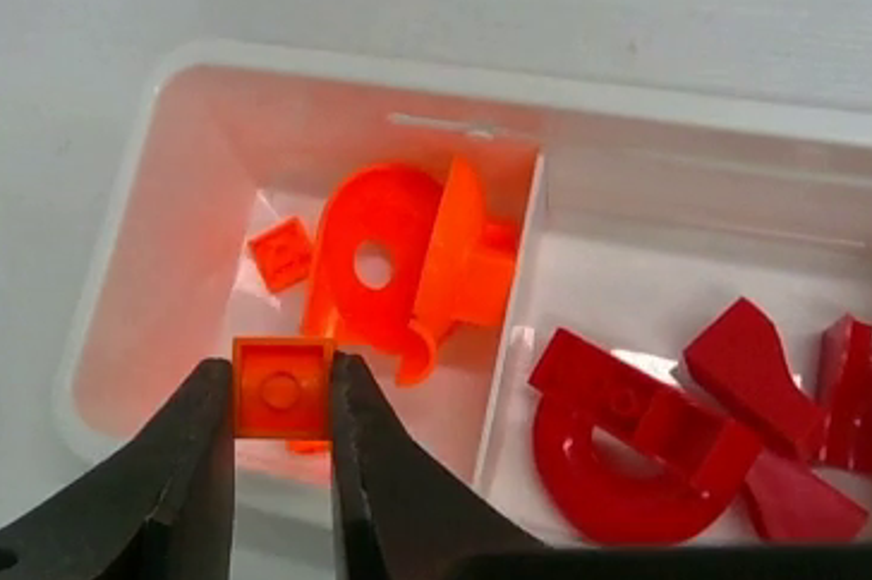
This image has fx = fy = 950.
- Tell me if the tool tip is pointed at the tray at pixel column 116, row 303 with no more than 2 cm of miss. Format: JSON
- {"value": false}
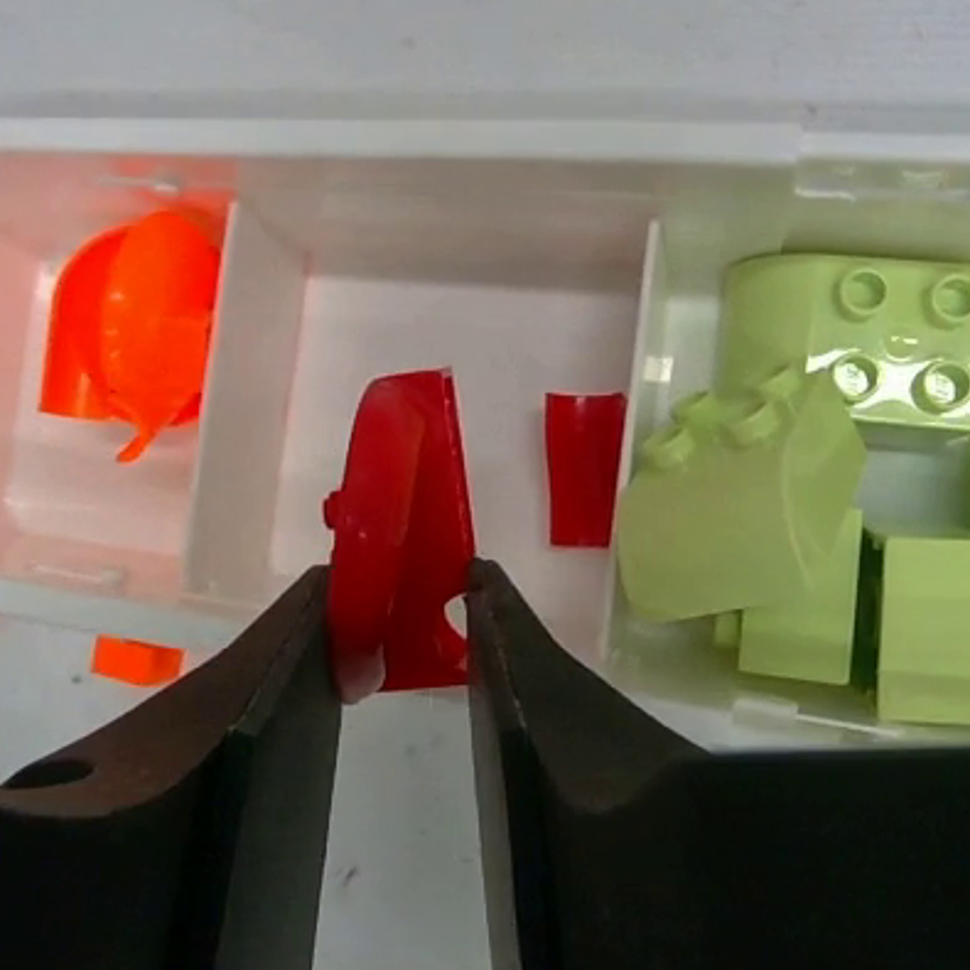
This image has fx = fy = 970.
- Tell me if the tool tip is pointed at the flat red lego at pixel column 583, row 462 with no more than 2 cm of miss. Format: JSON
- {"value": false}
